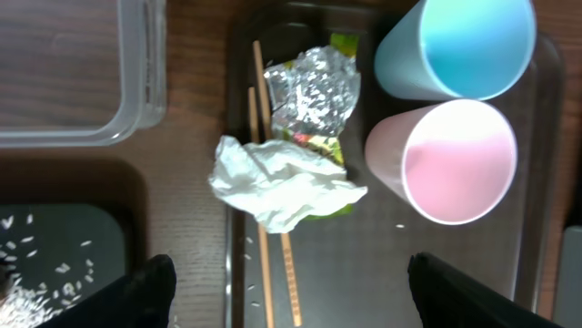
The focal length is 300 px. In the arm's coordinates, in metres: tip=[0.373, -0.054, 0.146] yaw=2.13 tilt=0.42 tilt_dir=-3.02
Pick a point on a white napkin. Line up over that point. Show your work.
White napkin: at (275, 180)
Going straight down, the gripper lands at: (261, 199)
Gap right in the picture ≈ 0.010 m
Gap up in the picture ≈ 0.013 m
Picture right, in the arm's axes = (cos(yaw), sin(yaw)) = (cos(2.13), sin(2.13)) = (-0.531, 0.848)
Picture up, in the arm's axes = (-sin(yaw), cos(yaw)) = (-0.848, -0.531)
Move = gap right · picture right + gap up · picture up = 0.010 · (-0.531, 0.848) + 0.013 · (-0.848, -0.531) = (-0.016, 0.002) m
New position = tip + move = (0.373, -0.054) + (-0.016, 0.002) = (0.357, -0.052) m
Distance to move = √((-0.016)² + 0.002²) = 0.016 m
Already lined up (within 0.02 m)? 0.016 < 0.02, so yes
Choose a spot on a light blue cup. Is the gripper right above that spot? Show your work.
Light blue cup: at (456, 51)
Going straight down, the gripper lands at: (261, 199)
Gap right in the picture ≈ 0.146 m
Gap up in the picture ≈ 0.109 m
Picture right, in the arm's axes = (cos(yaw), sin(yaw)) = (cos(2.13), sin(2.13)) = (-0.531, 0.848)
Picture up, in the arm's axes = (-sin(yaw), cos(yaw)) = (-0.848, -0.531)
Move = gap right · picture right + gap up · picture up = 0.146 · (-0.531, 0.848) + 0.109 · (-0.848, -0.531) = (-0.170, 0.066) m
New position = tip + move = (0.373, -0.054) + (-0.170, 0.066) = (0.203, 0.012) m
Distance to move = √((-0.170)² + 0.066²) = 0.182 m
Lined up (within 0.02 m)? 0.182 ≥ 0.02, so no
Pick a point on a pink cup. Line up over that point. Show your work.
Pink cup: at (441, 148)
Going straight down, the gripper lands at: (261, 199)
Gap right in the picture ≈ 0.127 m
Gap up in the picture ≈ 0.036 m
Picture right, in the arm's axes = (cos(yaw), sin(yaw)) = (cos(2.13), sin(2.13)) = (-0.531, 0.848)
Picture up, in the arm's axes = (-sin(yaw), cos(yaw)) = (-0.848, -0.531)
Move = gap right · picture right + gap up · picture up = 0.127 · (-0.531, 0.848) + 0.036 · (-0.848, -0.531) = (-0.098, 0.089) m
New position = tip + move = (0.373, -0.054) + (-0.098, 0.089) = (0.275, 0.035) m
Distance to move = √((-0.098)² + 0.089²) = 0.132 m
Already lined up (within 0.02 m)? 0.132 ≥ 0.02, so no
